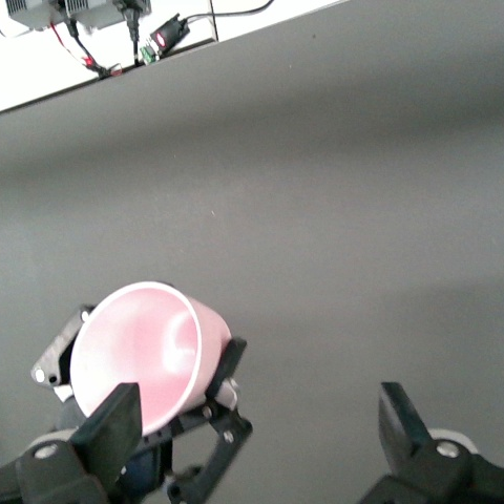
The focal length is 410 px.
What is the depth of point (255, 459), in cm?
64.7
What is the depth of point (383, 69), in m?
0.527
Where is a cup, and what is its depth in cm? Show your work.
Location: (141, 352)
Edges: (80, 330), (209, 385)
Span in pixels = √((209 − 80)² + (385 − 330)²) = 140 px
Real span ≈ 8.9 cm
Distance from the camera = focal length × real span ÷ span in pixels = 410 × 8.9 ÷ 140 = 26.1 cm
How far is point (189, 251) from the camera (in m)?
0.643
